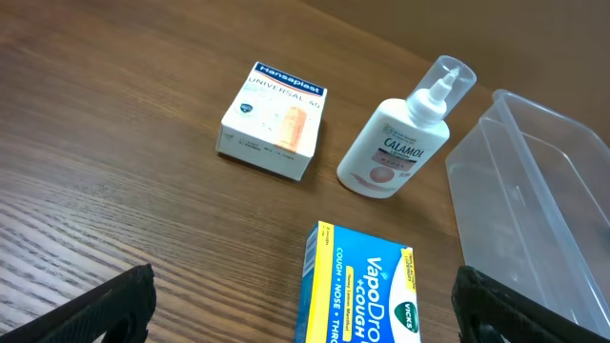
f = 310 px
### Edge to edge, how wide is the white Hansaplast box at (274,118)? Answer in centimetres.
7.8 centimetres

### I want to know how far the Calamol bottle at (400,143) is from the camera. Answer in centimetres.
24.4 centimetres

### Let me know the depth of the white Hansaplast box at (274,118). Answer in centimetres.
26.9 centimetres

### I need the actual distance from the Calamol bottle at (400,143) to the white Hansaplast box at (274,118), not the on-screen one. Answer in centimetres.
10.8 centimetres

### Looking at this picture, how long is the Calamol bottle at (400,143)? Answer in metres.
0.140 metres

